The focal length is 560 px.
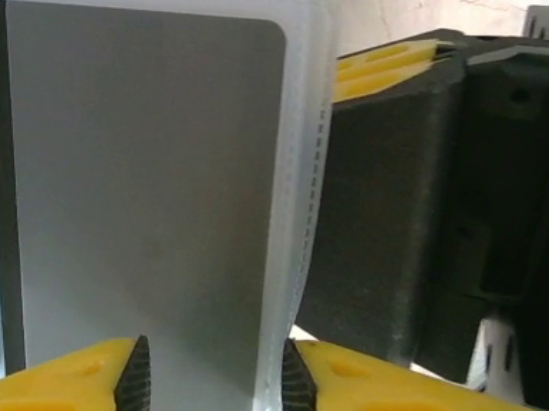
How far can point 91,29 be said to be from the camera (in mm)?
83

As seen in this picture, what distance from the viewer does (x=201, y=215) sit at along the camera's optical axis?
8.9 centimetres

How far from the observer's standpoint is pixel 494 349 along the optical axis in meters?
0.112

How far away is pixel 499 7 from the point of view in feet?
0.853

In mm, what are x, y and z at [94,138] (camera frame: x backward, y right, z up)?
(-90, -30, 11)

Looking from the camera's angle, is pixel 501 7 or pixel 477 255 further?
pixel 501 7

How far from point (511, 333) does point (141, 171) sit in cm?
7.0

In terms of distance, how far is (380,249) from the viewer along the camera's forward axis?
10.2cm

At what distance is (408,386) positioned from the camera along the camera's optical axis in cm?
7.6

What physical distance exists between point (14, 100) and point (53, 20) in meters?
0.017

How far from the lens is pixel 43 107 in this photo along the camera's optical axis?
9.1 centimetres

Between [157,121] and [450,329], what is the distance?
0.068m

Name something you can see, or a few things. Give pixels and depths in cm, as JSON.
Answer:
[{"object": "grey card", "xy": [142, 226], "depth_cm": 9.3}]

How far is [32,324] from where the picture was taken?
0.113 meters

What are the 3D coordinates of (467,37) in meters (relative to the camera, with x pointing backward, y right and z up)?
(-0.129, 0.044, 0.038)

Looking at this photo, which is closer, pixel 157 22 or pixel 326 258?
pixel 157 22

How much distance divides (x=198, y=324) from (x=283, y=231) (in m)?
0.024

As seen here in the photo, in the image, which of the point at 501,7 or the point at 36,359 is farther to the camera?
the point at 501,7
